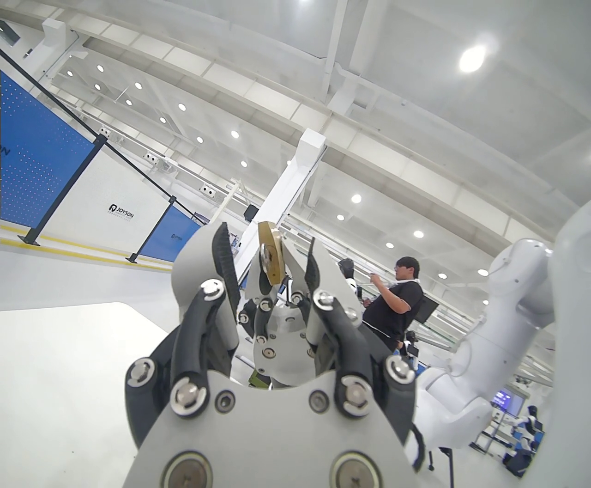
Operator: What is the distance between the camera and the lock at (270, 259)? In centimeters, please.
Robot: 15.9 cm.
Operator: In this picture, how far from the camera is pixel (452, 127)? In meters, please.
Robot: 3.875 m.
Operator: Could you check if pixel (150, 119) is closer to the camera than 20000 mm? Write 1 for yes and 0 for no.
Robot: 1
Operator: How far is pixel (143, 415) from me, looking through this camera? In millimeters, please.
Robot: 67 mm.
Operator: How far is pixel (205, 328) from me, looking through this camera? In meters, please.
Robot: 0.085 m.
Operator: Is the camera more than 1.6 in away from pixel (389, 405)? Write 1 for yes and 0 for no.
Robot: 1
